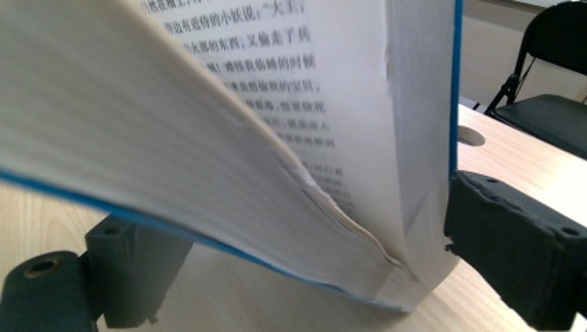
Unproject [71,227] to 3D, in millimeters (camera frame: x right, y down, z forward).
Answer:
(-176, 49, 238)

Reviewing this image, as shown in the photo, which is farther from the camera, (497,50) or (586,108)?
(497,50)

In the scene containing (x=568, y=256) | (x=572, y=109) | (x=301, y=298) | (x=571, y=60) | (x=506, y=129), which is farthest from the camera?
(x=572, y=109)

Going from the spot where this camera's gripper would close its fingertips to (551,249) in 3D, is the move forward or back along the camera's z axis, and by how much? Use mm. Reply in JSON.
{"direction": "back", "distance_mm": 58}

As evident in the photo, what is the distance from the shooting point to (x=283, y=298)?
0.212 m

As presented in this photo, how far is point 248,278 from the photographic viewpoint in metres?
0.220

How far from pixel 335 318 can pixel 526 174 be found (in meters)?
0.296

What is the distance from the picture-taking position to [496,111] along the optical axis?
39.61 inches

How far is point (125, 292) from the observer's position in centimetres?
6.7

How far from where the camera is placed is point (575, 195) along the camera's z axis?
12.74 inches

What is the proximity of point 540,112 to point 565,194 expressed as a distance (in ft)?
2.989

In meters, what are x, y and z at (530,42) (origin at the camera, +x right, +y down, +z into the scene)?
(0.794, -0.415, 0.992)

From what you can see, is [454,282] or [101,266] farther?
[454,282]

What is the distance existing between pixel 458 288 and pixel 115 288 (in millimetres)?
241

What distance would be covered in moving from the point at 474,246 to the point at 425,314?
0.170 m

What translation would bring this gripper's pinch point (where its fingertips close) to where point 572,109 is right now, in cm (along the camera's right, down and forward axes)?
(98.2, -20.9, 94.3)

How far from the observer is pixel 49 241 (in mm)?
227

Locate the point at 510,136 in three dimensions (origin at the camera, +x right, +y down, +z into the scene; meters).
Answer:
(0.300, -0.042, 0.411)

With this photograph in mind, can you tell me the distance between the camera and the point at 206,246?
0.242m

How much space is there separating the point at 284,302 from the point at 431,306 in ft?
0.348

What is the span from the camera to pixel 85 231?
0.236 m

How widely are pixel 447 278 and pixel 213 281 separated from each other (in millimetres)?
179

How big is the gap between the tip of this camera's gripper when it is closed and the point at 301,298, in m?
0.132

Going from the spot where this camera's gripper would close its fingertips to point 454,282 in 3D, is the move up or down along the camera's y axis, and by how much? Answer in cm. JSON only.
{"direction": "down", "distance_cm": 8.2}

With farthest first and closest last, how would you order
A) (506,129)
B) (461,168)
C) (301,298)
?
1. (506,129)
2. (461,168)
3. (301,298)

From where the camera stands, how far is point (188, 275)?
218mm

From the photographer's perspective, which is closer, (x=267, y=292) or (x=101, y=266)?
(x=101, y=266)
